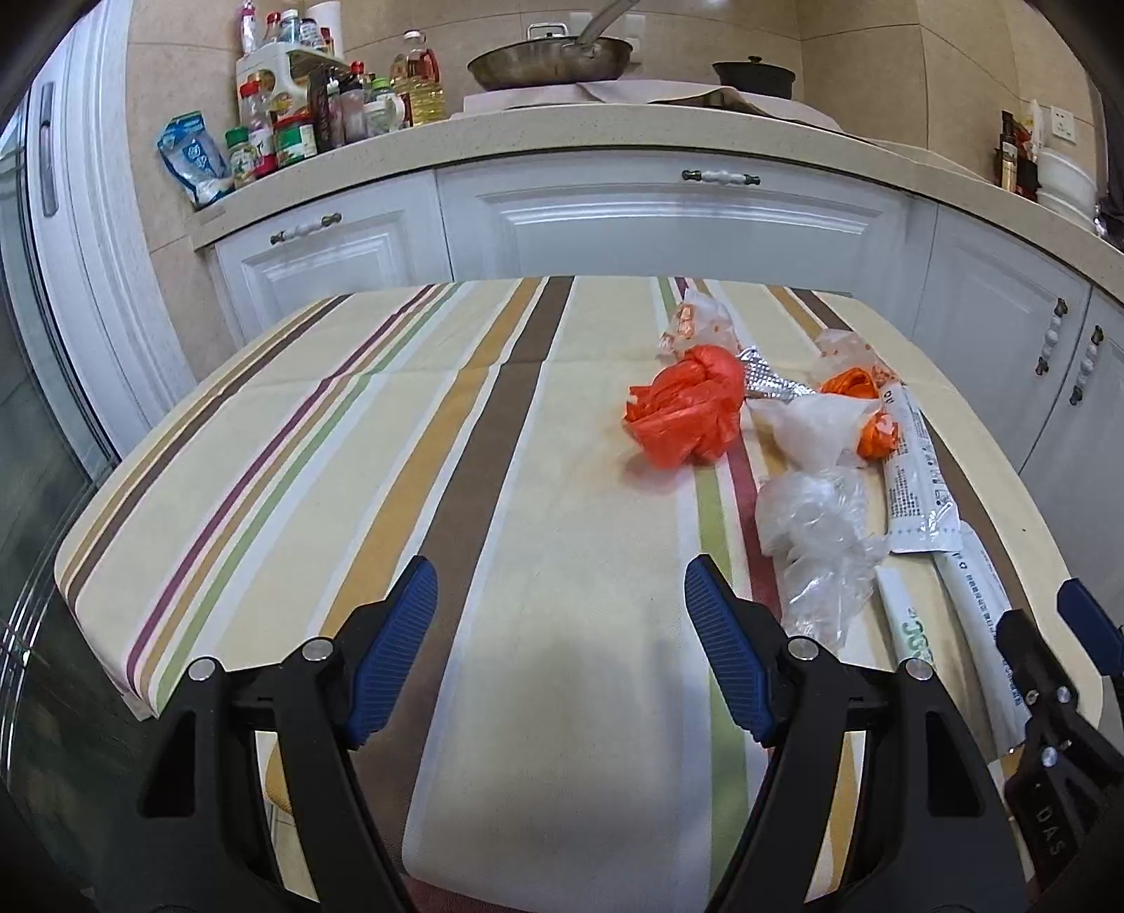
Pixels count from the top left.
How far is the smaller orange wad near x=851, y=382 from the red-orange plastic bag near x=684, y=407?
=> Approximately 12.1 centimetres.
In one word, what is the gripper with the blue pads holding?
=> Nothing
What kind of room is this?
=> It is a kitchen with white cabinets and a tiled wall.
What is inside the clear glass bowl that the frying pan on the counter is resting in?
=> The frying pan isn't resting in a glass bowl; it sits above a cloth-covered part of the counter.
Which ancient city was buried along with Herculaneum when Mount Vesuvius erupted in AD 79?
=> Pompeii
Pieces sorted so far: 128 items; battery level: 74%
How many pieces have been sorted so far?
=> 128 items
